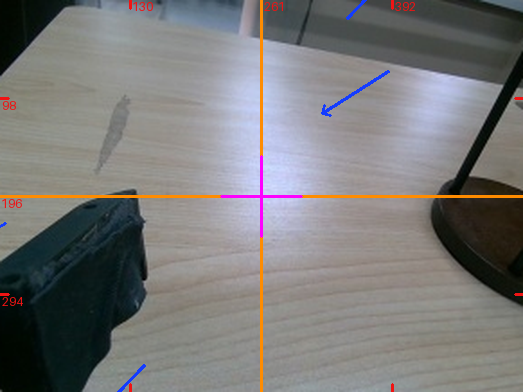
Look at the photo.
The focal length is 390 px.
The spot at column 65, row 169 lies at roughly 203 mm from the camera.
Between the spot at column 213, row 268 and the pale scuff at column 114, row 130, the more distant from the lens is the pale scuff at column 114, row 130.
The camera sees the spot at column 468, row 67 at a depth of 1625 mm.
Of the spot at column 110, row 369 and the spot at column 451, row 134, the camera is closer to the spot at column 110, row 369.
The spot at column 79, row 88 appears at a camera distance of 274 mm.
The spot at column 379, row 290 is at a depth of 175 mm.
